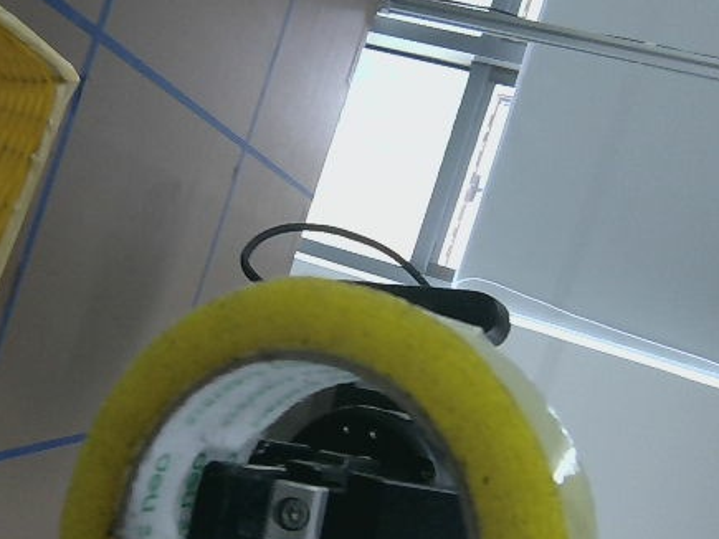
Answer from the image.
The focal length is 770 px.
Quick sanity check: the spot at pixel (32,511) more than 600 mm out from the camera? yes
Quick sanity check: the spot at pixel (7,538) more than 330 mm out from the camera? yes
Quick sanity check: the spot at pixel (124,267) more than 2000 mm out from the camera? no
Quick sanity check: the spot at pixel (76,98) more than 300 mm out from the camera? yes
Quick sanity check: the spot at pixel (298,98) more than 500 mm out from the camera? yes
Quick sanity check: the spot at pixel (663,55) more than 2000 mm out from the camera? no
